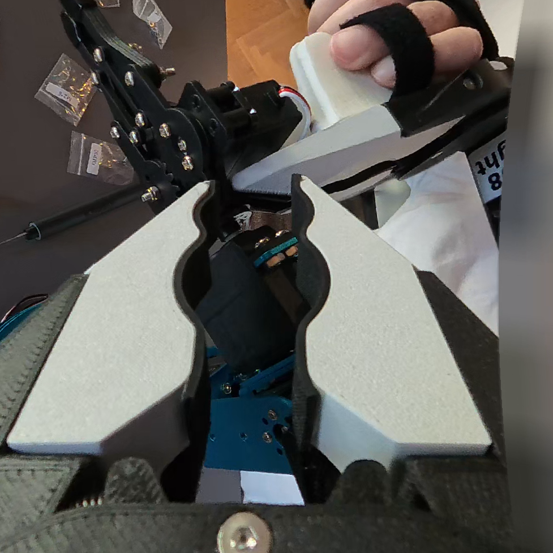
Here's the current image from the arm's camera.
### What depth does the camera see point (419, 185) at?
about 400 mm

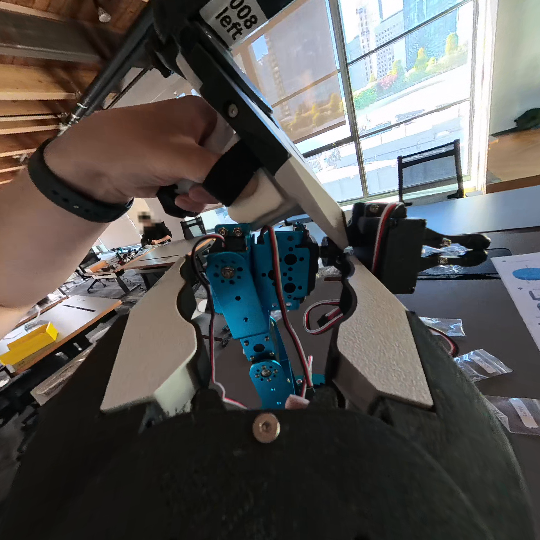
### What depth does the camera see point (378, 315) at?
about 85 mm

